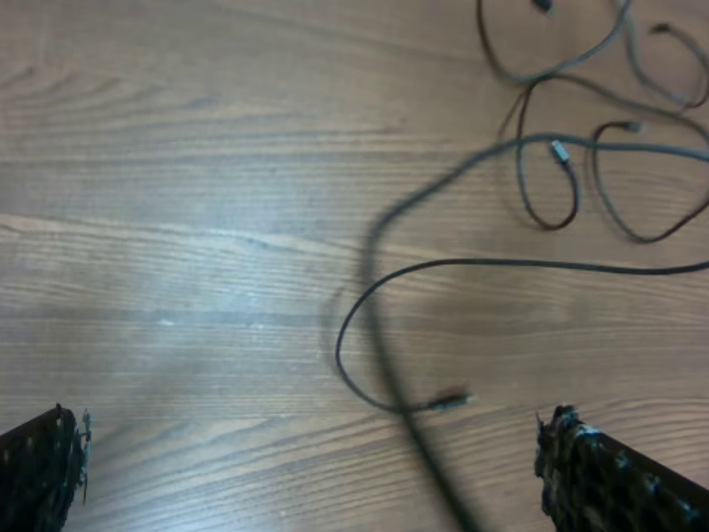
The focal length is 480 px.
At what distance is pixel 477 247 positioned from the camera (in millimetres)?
523

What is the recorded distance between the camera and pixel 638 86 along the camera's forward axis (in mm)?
655

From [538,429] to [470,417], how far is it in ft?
0.296

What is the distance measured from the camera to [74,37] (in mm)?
377

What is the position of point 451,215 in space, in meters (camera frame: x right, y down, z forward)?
(0.100, -0.053, 0.513)

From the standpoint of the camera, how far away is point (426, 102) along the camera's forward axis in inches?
20.23

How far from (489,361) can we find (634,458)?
0.455 meters

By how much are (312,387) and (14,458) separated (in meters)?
0.370

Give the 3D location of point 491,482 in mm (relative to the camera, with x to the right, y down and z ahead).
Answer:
(139, 222, 502)

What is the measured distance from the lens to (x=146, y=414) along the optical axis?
37.4 centimetres

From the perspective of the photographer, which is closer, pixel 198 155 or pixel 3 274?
pixel 3 274

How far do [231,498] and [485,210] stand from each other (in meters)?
0.379

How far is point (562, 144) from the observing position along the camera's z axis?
0.588 metres

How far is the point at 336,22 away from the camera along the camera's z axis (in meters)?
0.479

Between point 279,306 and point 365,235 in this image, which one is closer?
point 279,306

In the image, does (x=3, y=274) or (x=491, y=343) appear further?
(x=491, y=343)

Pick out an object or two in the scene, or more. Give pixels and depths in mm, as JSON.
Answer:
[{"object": "wooden table", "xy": [65, 222], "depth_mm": 362}]

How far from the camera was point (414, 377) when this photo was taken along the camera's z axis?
18.78 inches
